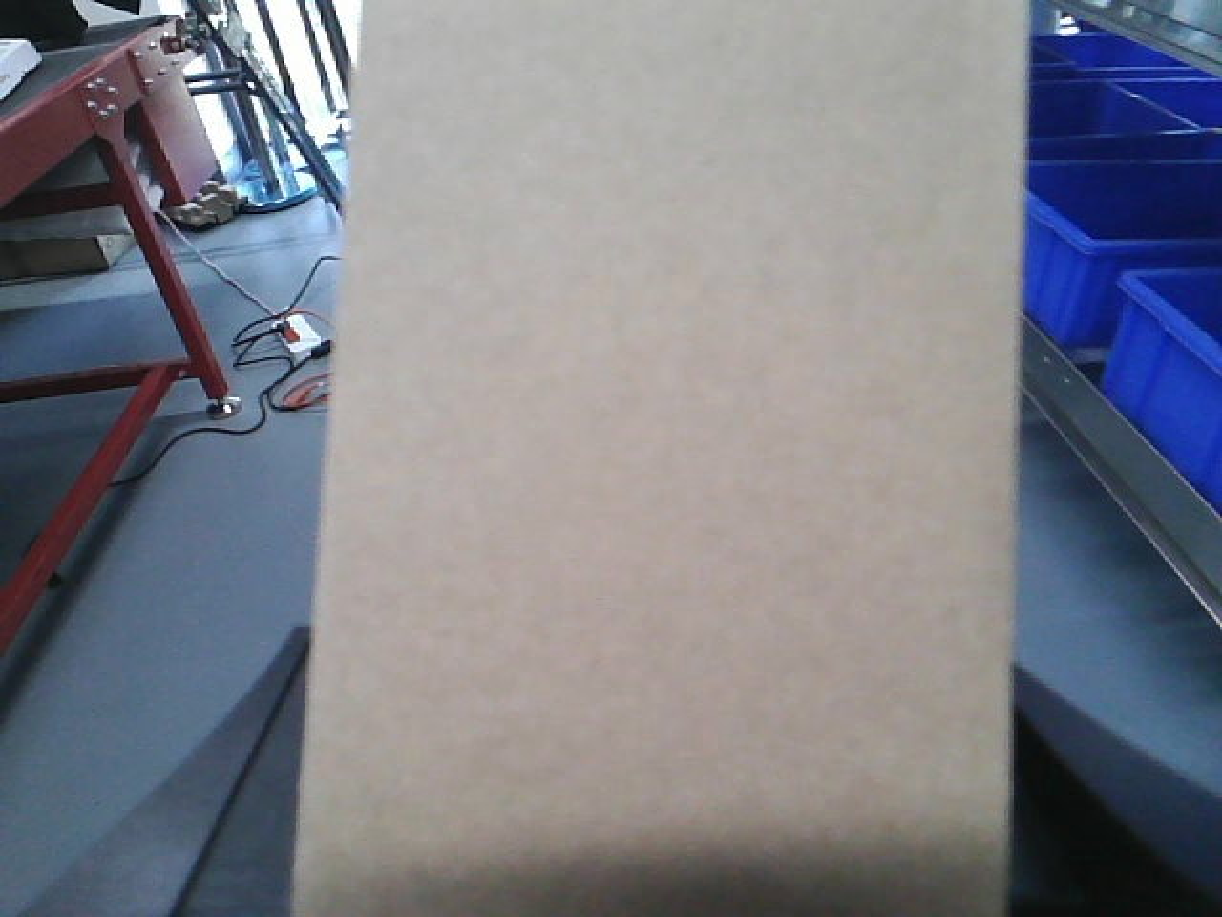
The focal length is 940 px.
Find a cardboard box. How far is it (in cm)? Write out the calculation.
Pixel: (669, 480)
Opposite edges: (327, 450), (1016, 466)
Apparent span = sqrt((1016 - 327)^2 + (466 - 450)^2) = 689 px
Real span ≈ 5.4 cm
Distance = focal length * real span / apparent span = 940 * 5.4 / 689 = 7.4 cm
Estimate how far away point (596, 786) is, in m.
0.073
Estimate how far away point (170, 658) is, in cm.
137.8
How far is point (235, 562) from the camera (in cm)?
154.1
